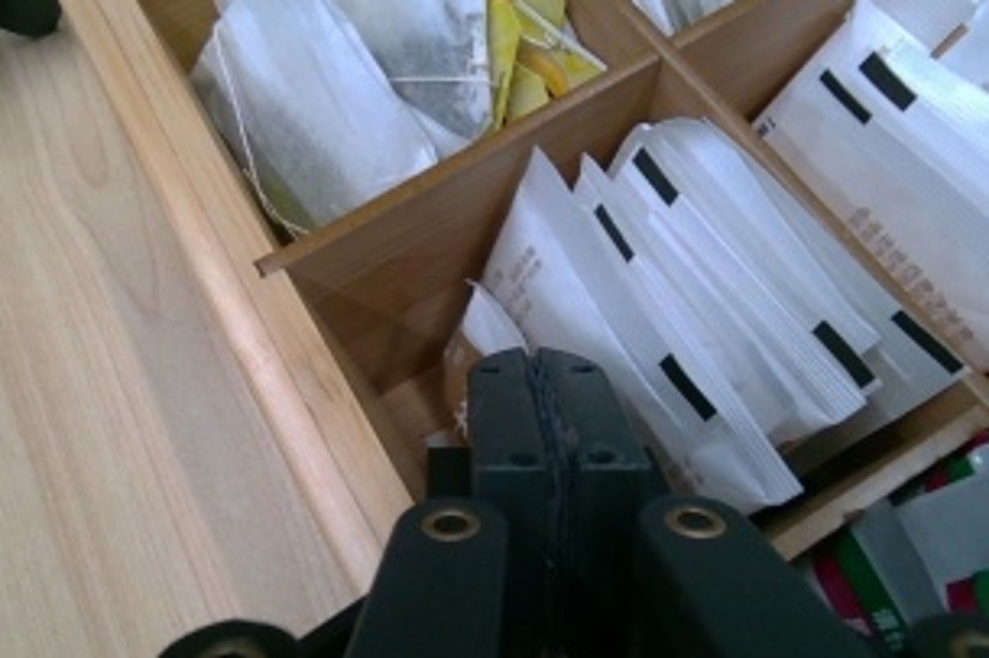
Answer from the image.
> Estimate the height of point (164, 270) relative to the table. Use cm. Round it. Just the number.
0
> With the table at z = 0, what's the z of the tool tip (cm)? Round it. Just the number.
5
